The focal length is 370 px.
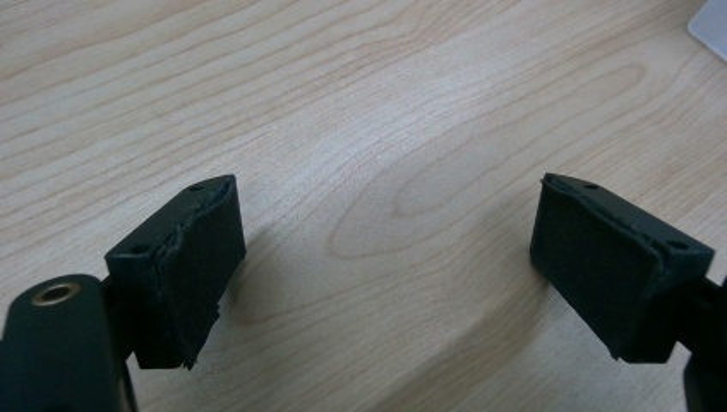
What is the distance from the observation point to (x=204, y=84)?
124mm

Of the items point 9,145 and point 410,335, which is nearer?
point 410,335

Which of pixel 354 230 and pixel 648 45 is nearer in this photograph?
pixel 354 230

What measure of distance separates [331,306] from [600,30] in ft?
0.461

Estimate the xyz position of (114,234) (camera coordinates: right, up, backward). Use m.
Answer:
(-0.069, -0.008, -0.102)

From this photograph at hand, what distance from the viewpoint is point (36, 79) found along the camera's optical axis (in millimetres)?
124

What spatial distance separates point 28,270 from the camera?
0.098 metres

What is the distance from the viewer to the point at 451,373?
89 millimetres

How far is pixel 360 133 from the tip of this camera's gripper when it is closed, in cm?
2.8

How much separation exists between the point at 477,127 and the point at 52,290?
112 mm

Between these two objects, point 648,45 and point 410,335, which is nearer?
point 410,335

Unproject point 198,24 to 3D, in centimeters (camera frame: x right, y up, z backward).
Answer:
(-6.1, 6.7, -13.6)

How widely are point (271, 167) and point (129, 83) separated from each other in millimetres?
60

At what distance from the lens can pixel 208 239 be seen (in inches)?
3.02

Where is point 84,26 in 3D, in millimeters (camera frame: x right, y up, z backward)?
(-102, 65, -134)

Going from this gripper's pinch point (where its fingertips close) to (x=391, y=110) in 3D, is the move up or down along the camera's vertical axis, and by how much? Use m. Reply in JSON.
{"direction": "up", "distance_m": 0.033}

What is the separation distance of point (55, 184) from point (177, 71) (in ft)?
0.168

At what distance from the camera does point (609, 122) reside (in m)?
0.121

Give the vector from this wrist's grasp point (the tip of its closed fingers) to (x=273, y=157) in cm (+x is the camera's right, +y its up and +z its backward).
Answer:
(-3.7, 1.7, -0.2)

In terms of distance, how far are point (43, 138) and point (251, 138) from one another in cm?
6.4

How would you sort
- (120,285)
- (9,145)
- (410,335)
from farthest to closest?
(9,145)
(410,335)
(120,285)

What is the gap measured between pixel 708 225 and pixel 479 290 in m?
0.071

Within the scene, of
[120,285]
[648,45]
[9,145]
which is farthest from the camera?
[648,45]

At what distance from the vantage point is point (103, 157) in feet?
0.369

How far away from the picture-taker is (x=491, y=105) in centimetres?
12.3

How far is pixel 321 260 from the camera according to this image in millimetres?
100

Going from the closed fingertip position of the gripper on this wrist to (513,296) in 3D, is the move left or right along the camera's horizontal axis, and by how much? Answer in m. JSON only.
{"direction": "right", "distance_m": 0.029}
